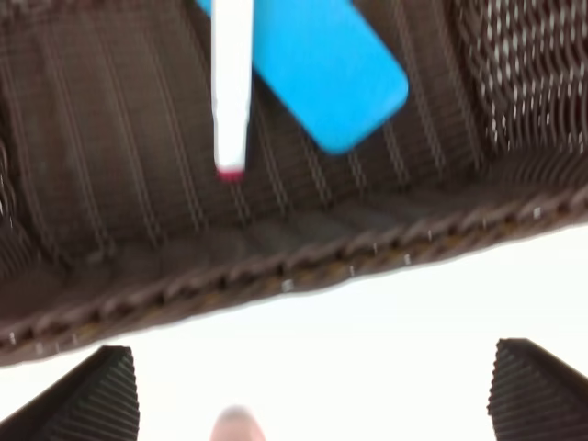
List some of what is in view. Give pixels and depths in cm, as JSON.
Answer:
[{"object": "white-pink marker", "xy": [231, 87], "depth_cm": 24.1}, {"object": "blue eraser", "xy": [317, 73], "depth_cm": 24.8}]

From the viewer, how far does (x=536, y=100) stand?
0.26 meters

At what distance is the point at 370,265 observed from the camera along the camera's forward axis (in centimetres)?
18.5

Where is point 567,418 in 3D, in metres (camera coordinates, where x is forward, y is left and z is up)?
(0.092, -0.044, -0.032)

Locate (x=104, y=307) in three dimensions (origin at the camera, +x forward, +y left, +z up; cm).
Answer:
(18.2, 6.3, -2.7)

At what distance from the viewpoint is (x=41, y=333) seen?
0.584 ft

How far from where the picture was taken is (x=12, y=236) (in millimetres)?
264

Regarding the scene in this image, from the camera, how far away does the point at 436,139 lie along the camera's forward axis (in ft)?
0.94

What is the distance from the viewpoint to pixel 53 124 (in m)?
0.27

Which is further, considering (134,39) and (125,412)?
(134,39)

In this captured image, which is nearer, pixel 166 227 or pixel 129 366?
pixel 129 366

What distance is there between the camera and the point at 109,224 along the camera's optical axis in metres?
0.27

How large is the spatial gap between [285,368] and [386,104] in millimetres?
139

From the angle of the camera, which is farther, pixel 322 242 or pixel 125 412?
pixel 322 242

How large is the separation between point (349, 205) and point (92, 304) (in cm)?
13.2

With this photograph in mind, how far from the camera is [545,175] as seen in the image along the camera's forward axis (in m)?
0.23

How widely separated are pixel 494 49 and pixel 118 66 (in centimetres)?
18.2

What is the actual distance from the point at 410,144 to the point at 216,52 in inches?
4.27
